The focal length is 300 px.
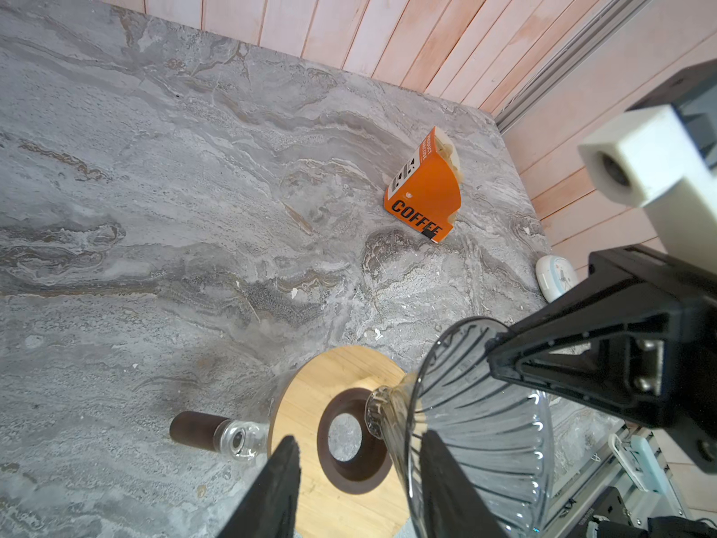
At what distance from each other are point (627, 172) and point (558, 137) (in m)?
0.741

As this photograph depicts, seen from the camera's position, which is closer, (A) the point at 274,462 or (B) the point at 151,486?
(A) the point at 274,462

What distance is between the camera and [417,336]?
0.420 meters

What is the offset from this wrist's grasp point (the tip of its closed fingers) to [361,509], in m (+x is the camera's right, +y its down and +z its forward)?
(0.002, 0.094, 0.101)

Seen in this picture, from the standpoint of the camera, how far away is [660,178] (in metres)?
0.118

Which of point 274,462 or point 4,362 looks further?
point 4,362

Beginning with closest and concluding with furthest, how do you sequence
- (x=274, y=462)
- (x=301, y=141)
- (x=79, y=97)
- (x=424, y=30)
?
(x=274, y=462) < (x=79, y=97) < (x=301, y=141) < (x=424, y=30)

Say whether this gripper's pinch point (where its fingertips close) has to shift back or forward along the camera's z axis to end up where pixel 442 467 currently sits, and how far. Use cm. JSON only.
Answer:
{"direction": "back", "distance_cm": 1.8}

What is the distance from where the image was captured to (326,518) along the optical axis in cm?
18.3

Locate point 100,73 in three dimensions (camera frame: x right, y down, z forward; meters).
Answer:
(-0.287, -0.203, 0.341)

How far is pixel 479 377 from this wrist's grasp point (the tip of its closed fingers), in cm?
11.2

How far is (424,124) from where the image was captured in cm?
61.7

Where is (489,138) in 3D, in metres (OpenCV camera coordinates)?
(0.316, -0.293, 0.734)

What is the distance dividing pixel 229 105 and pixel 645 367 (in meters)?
0.477

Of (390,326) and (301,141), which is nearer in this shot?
(390,326)

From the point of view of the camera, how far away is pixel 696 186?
0.116 meters

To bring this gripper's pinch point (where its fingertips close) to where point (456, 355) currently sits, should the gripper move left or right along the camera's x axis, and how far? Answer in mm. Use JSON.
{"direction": "right", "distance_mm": 57}

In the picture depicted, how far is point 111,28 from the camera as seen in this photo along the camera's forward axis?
368mm

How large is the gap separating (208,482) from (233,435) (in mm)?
107

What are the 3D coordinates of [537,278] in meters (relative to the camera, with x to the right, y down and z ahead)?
(0.365, 0.019, 0.612)

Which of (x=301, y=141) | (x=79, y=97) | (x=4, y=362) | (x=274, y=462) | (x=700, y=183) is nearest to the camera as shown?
(x=274, y=462)

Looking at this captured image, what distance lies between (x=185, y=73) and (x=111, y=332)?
314 millimetres

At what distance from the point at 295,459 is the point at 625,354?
0.164 metres

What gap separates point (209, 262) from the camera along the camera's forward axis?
1.062 ft

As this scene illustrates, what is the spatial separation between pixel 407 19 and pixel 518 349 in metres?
0.555

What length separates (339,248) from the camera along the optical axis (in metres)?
0.410

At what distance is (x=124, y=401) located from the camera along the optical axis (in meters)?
0.250
